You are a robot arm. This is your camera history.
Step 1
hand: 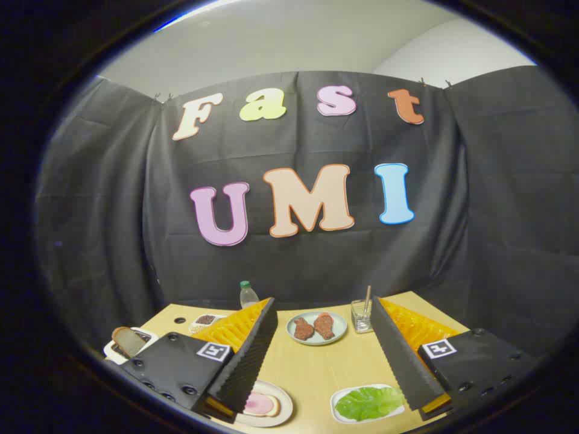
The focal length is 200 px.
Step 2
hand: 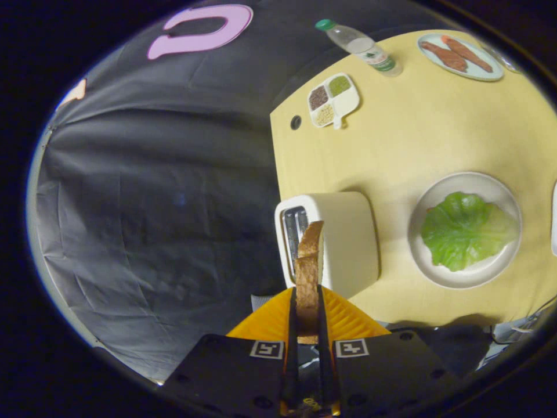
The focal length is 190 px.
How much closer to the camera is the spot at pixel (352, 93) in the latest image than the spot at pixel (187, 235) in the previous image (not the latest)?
0.53 metres
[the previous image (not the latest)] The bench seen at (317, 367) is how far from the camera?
0.37 metres
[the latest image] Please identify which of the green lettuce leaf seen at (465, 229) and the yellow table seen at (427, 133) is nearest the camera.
the green lettuce leaf
